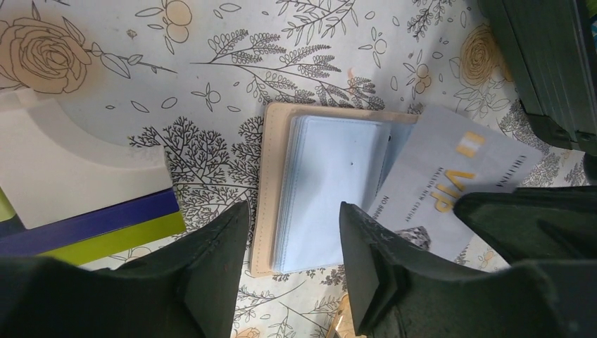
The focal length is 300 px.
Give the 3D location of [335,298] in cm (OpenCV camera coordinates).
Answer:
(2.6, 9.4, 22.4)

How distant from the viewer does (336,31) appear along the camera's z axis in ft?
0.51

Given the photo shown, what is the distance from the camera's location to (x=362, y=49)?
0.544ft

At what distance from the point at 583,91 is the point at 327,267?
0.635 ft

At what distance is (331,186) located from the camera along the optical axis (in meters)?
0.17

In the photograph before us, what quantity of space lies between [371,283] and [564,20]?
174 mm

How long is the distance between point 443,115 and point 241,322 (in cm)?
17.3

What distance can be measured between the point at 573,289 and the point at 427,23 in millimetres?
184

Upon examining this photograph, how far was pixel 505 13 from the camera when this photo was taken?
17.3cm

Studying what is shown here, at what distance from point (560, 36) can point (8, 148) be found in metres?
0.25

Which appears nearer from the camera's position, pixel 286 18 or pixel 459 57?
pixel 286 18

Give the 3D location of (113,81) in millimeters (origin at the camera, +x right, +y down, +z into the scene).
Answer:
(-77, -38, 124)

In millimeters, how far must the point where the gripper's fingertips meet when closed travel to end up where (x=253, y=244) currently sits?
40

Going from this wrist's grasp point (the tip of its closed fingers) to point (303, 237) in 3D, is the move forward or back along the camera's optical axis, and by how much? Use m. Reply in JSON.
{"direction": "forward", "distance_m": 0.029}

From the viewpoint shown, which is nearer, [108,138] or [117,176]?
[117,176]

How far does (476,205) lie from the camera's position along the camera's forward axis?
14.6cm

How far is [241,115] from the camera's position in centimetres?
15.0

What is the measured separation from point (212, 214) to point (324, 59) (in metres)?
0.10

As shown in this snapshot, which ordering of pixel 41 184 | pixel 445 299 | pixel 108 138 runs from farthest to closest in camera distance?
pixel 108 138, pixel 41 184, pixel 445 299

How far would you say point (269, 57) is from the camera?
0.15m

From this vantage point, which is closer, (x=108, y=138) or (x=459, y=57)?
(x=108, y=138)

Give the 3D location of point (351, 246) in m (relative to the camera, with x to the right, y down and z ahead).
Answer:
(0.019, 0.028, 0.114)

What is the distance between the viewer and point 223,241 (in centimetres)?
9.6

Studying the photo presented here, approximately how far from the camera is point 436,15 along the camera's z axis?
17.9cm

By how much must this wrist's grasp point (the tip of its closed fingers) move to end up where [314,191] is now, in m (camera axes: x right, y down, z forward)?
(0.010, -0.008, 0.021)

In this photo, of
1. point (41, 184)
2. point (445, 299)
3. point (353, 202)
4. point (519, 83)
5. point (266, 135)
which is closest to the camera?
point (445, 299)

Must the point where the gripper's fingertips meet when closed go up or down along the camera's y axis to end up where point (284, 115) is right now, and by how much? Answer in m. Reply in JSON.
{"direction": "up", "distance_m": 0.047}
